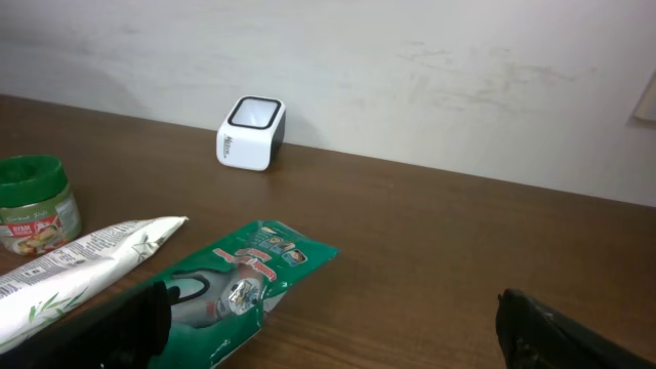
> Along the line the hand is pointing, how far ahead of the fingertips does the green-lidded jar lie in cm?
Something like 19.7 cm.
> I need the approach-axis distance from the fingertips to the green packet. Use cm.
Something like 15.5 cm.
> left/right distance from the fingertips to the green-lidded jar
Use cm.
Maybe 27.2 cm left.
> Does the green packet appear on the left or right relative to the tool tip?
Going by the photo, left.
